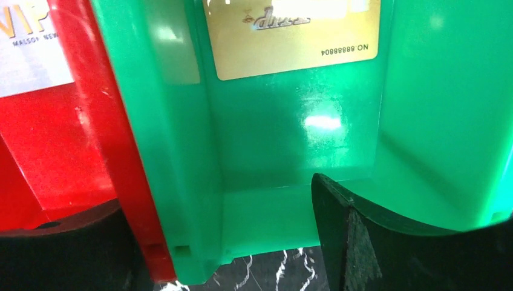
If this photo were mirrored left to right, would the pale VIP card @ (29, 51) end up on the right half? yes
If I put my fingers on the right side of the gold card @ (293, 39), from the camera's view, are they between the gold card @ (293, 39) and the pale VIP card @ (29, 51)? no
